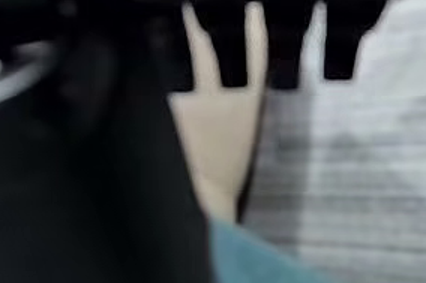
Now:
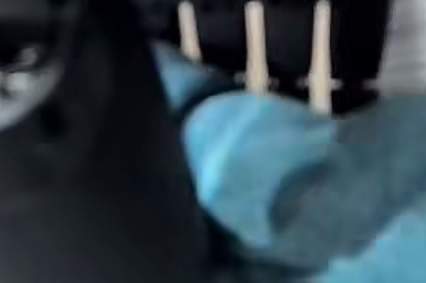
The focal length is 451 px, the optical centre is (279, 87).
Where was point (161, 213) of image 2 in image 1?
on the gripper
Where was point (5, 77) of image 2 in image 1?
moved
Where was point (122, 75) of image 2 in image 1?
on the gripper
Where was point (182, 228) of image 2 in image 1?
on the gripper
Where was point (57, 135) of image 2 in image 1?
on the gripper
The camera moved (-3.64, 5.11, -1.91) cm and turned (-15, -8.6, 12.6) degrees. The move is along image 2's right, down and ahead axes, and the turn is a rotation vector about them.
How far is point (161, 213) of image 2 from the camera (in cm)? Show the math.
Match in image 1: it moves with the camera, so can't triangulate
Depth by eye ≈ 7.6 cm
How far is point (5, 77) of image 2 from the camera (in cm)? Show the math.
Match in image 1: it moved, so can't triangulate
Depth by eye ≈ 6.1 cm
